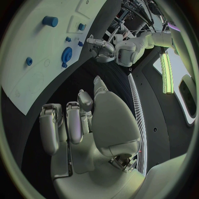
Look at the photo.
farther item, the surface at 52,74 vs the surface at 143,64: surface at 143,64
farther one between the surface at 72,49 and the disc seen at 66,54: surface at 72,49
estimated depth of the surface at 130,107 (cm): 123.7
